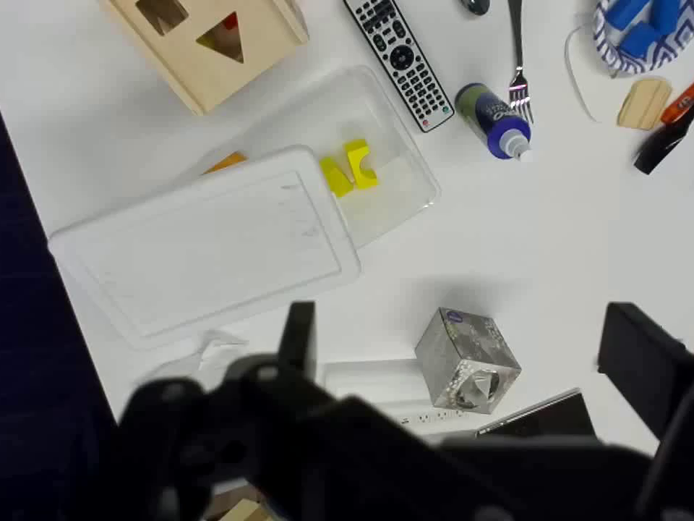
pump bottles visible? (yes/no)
No
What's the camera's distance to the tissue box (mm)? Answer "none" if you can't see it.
820 millimeters
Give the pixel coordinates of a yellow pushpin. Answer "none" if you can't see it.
none
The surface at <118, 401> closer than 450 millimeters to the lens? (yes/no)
No
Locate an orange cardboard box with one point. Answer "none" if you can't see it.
none
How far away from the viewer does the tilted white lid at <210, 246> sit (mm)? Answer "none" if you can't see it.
658 millimeters
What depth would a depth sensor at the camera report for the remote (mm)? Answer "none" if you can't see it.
660 millimeters
